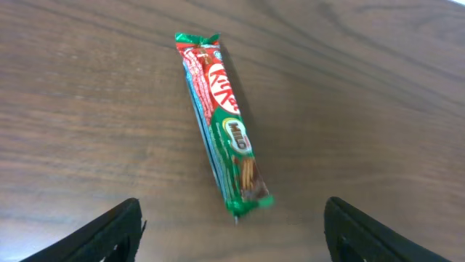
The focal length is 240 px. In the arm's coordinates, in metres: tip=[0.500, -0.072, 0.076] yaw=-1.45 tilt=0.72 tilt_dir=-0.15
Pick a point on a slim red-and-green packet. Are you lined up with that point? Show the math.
Slim red-and-green packet: pixel (237, 177)
Where the gripper would land if lowered straight down: (204, 206)
Offset right in the image ≈ 0.020 m
Offset up in the image ≈ 0.020 m
Image right, in the arm's axes = (cos(yaw), sin(yaw)) = (cos(-1.45), sin(-1.45)) = (0.121, -0.993)
Image up, in the arm's axes = (-sin(yaw), cos(yaw)) = (0.993, 0.121)
Move = offset right · image right + offset up · image up = 0.020 · (0.121, -0.993) + 0.020 · (0.993, 0.121) = (0.022, -0.017) m
New position = tip + move = (0.500, -0.072) + (0.022, -0.017) = (0.522, -0.089) m
Distance to move = √(0.022² + (-0.017)²) = 0.028 m
Lined up (within 0.02 m)? 0.028 ≥ 0.02, so no
